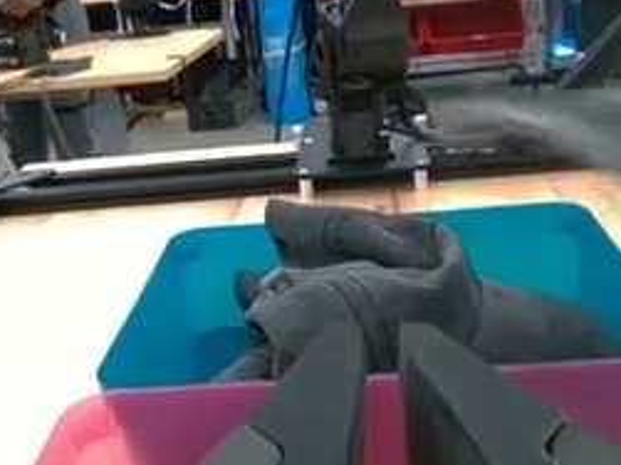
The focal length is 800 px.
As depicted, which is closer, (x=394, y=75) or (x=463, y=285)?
(x=463, y=285)

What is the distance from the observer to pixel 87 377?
0.511 metres

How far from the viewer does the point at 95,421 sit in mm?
343

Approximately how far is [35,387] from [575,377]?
1.080 ft

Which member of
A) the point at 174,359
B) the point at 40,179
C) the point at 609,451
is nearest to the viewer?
the point at 609,451

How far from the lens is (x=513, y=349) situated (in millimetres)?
396

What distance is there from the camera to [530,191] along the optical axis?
0.745 m

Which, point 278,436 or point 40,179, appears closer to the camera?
point 278,436

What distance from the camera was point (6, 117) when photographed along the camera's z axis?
2292 mm

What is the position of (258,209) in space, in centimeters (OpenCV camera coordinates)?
(-5.0, -2.3, 76.8)

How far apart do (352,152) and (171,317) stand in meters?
0.326

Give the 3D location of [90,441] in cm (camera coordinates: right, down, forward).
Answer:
(-9.4, 8.9, 34.1)

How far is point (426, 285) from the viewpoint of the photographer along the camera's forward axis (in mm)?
378

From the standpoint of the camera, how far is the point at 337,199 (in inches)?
30.25

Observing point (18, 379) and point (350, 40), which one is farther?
point (350, 40)

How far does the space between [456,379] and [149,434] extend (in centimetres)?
28.6

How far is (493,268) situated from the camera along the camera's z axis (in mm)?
534

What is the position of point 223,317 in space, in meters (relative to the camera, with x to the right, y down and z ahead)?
(-0.059, 0.058, 0.551)

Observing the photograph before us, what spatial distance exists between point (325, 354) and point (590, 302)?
414 mm

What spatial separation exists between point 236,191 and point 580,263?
0.407 metres

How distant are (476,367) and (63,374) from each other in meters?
0.471

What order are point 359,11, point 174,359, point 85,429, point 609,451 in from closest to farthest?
point 609,451 < point 85,429 < point 174,359 < point 359,11

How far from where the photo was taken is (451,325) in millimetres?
377
